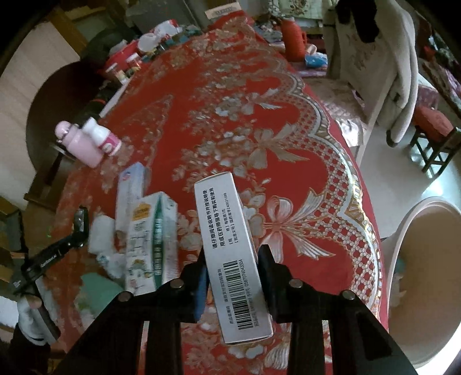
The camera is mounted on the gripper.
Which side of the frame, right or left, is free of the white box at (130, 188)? right
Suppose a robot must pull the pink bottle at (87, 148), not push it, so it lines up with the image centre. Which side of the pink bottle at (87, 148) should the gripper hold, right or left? right
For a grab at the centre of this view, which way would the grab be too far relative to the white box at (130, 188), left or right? right
